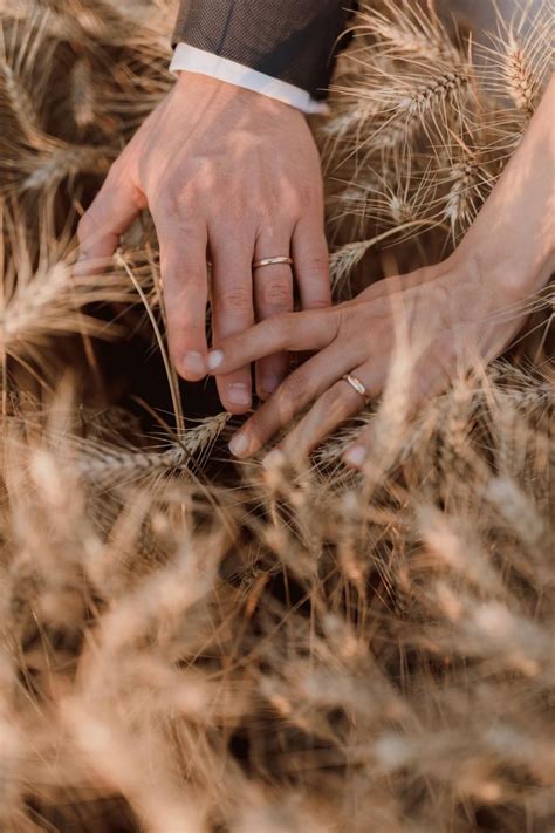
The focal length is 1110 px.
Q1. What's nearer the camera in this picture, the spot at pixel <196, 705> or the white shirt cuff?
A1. spot at pixel <196, 705>

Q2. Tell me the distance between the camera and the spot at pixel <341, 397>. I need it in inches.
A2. 22.0

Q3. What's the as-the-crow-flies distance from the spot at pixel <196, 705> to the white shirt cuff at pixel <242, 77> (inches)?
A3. 13.0

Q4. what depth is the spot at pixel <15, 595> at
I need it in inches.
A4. 20.1

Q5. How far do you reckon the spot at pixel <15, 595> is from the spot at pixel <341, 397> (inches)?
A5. 7.3

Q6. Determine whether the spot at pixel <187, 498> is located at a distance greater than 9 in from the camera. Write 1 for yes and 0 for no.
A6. 1

